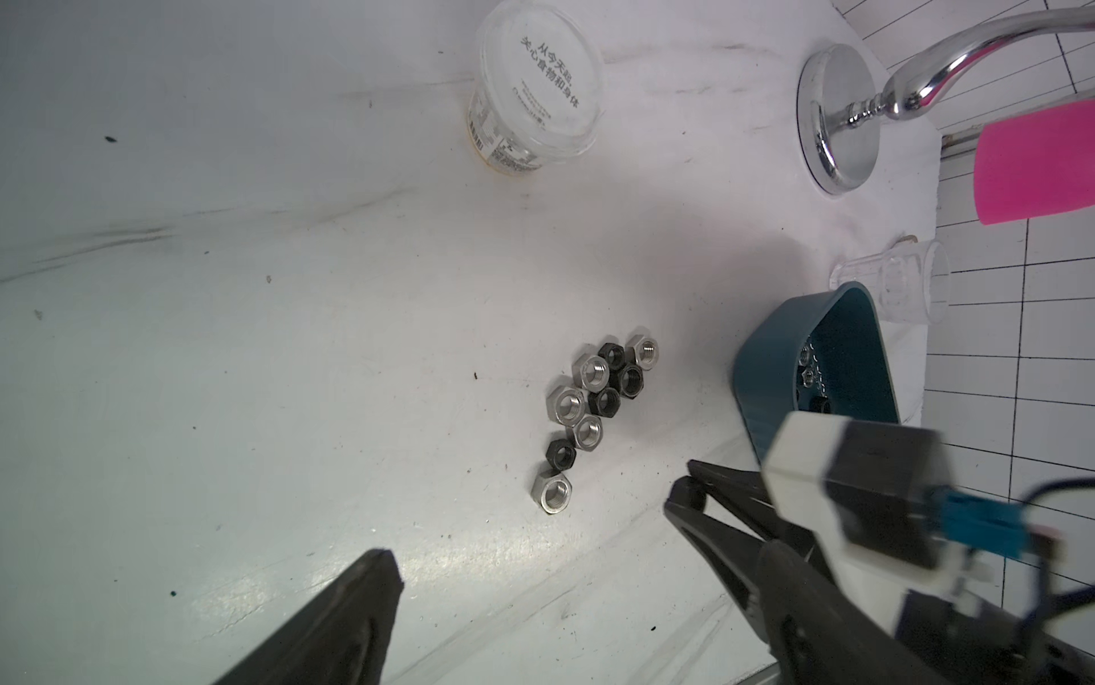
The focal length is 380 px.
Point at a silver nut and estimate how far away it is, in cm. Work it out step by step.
Pixel: (553, 488)
Edges: (537, 474), (566, 506)
Size in the image = √((566 − 537)² + (506 − 474)²) = 43 px
Actual size ≈ 3.0 cm
Depth = focal length × actual size ÷ size in the image = 380 × 3.0 ÷ 43 = 26.5 cm
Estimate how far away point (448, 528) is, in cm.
22.9
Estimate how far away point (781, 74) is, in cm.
39.6
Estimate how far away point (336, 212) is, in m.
0.195
